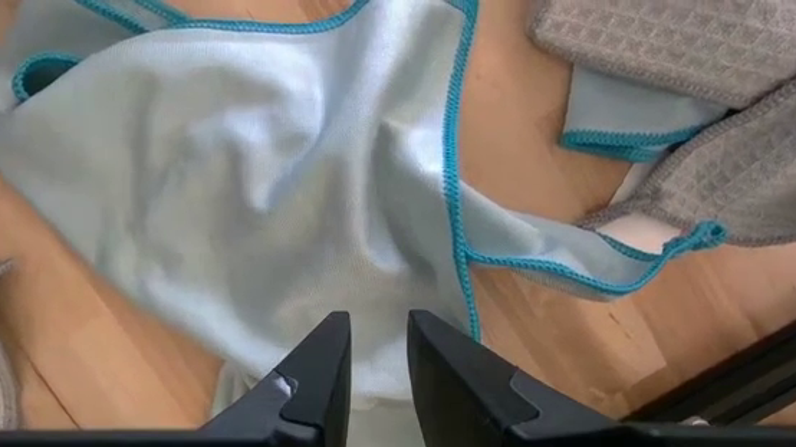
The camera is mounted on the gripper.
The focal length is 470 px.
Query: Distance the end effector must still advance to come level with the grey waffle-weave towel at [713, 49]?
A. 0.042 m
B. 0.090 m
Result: B
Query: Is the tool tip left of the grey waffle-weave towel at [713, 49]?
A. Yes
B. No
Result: A
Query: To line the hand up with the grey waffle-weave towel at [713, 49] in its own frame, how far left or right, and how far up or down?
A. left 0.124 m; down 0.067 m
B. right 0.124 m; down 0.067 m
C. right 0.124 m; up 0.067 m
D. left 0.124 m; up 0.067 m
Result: C
